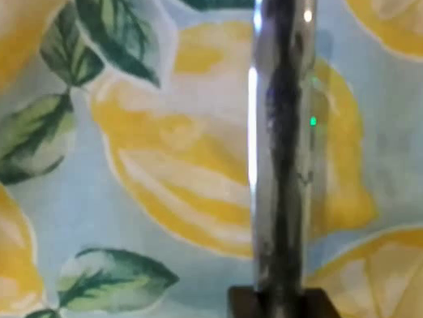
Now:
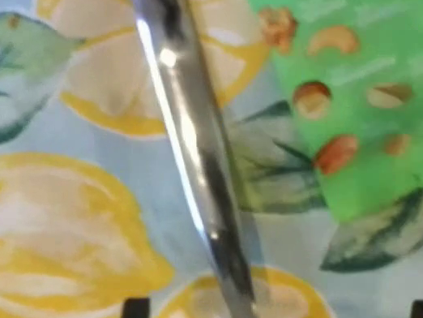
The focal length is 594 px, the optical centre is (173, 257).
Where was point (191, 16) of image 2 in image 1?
out of view
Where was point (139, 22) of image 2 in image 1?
out of view
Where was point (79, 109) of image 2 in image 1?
out of view
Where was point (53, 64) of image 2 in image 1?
out of view
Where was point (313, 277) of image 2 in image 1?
out of view
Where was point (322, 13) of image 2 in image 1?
out of view
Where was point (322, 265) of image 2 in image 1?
out of view
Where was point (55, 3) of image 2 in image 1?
out of view
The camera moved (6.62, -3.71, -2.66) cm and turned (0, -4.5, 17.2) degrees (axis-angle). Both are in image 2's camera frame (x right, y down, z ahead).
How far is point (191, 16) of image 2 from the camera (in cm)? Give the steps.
In image 1: out of view, so can't triangulate
Depth ≈ 17.5 cm
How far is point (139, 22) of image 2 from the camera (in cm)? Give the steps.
In image 1: out of view, so can't triangulate
Depth ≈ 17.6 cm
